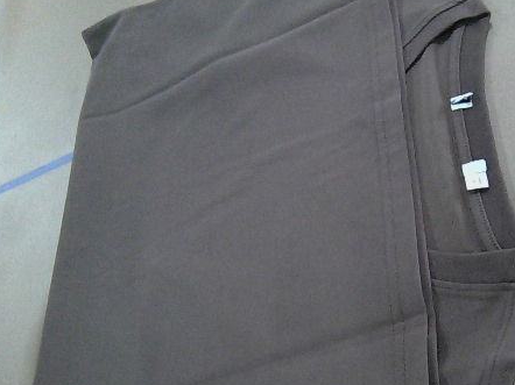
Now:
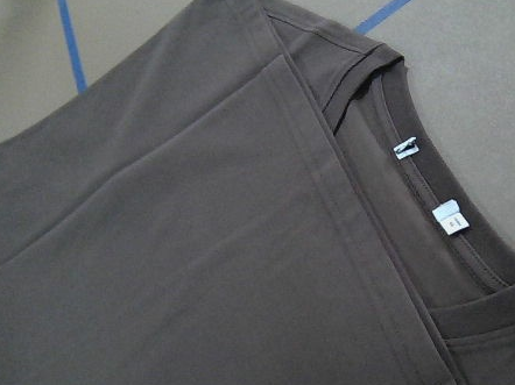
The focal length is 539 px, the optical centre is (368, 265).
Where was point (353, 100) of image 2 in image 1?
[432, 44]
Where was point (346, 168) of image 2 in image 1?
[405, 105]
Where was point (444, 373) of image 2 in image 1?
[420, 306]
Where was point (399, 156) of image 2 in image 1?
[452, 107]
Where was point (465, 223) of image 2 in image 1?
[486, 184]
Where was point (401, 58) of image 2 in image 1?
[488, 14]
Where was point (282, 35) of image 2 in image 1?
out of view
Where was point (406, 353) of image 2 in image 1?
[397, 280]
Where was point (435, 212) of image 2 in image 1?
[464, 166]
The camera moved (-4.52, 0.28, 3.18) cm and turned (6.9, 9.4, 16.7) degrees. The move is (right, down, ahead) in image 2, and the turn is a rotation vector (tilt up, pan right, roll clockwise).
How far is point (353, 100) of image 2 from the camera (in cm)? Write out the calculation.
Same point in image 1: (432, 44)
Lens distortion: small
Corrected for the turn = (432, 44) rotated by (-6.9, -9.4, -16.7) degrees = (289, 119)
Disparity in x = 289 - 353 = -64 px
Pixels from centre = 289 - 368 = -79 px
Depth = (focal length * move right - pixels from centre * move ahead) / disparity = (539 * (-4.52) - (-79) * 3.18) / (-64) = (-2436.28 - (-251.22)) / (-64) = -2185.06 / (-64) = 34.1 cm
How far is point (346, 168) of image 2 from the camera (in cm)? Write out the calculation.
Same point in image 1: (405, 105)
Lens distortion: small
Corrected for the turn = (405, 105) rotated by (-6.9, -9.4, -16.7) degrees = (280, 181)
Disparity in x = 280 - 346 = -66 px
Pixels from centre = 280 - 368 = -88 px
Depth = (focal length * move right - pixels from centre * move ahead) / disparity = (539 * (-4.52) - (-88) * 3.18) / (-66) = (-2436.28 - (-279.84)) / (-66) = -2156.44 / (-66) = 32.7 cm
